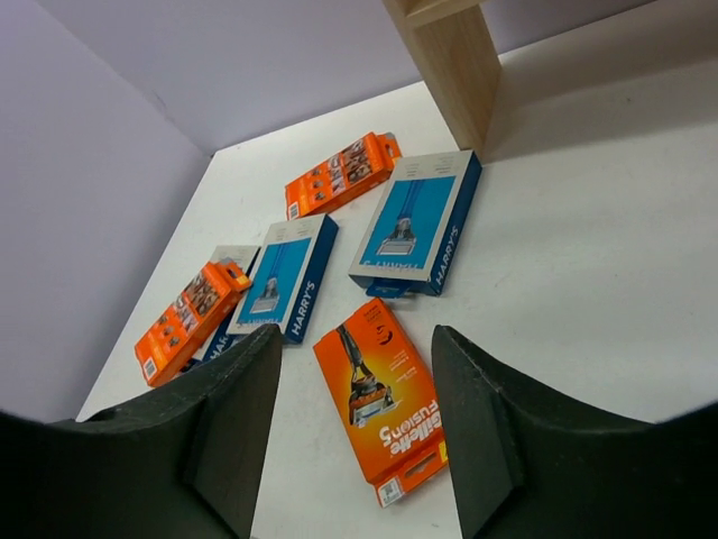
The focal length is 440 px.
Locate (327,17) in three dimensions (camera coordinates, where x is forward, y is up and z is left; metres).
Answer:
(0.694, 0.396, 0.047)

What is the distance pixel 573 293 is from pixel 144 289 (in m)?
0.787

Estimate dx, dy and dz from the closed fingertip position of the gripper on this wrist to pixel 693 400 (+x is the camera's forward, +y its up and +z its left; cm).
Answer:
(17.4, -7.9, -25.3)

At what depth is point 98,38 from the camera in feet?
2.759

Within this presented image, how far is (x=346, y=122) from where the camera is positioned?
80.4 cm

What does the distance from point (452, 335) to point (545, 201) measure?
413 millimetres

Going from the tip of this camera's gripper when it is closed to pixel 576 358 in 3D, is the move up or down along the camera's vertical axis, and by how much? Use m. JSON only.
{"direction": "down", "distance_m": 0.060}

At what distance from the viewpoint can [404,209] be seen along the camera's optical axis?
1.808 ft

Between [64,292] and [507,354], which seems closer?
[507,354]

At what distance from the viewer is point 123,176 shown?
0.908 metres

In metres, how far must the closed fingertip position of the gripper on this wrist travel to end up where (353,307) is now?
0.407

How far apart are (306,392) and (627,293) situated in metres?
0.350

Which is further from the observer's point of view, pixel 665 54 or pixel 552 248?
pixel 665 54

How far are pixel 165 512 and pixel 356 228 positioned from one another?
575mm

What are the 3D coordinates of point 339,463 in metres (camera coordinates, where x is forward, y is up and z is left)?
(0.450, -0.199, 0.018)

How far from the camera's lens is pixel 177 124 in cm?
100.6

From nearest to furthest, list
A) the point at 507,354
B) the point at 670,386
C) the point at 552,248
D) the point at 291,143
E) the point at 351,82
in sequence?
the point at 670,386 → the point at 507,354 → the point at 552,248 → the point at 351,82 → the point at 291,143

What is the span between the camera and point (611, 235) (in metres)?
0.424

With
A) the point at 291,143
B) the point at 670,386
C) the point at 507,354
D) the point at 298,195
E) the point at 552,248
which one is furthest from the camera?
the point at 291,143

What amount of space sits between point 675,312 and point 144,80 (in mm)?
989

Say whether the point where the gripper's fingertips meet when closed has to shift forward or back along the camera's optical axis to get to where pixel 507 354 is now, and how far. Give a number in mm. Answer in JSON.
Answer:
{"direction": "forward", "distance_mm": 268}

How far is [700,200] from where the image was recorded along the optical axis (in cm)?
39.7

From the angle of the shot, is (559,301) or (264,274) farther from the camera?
(264,274)

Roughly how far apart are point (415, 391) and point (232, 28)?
0.681m

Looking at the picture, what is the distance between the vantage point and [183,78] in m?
0.880

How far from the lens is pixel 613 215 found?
0.434m

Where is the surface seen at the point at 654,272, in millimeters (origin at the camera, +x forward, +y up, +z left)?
(385, -4, -263)
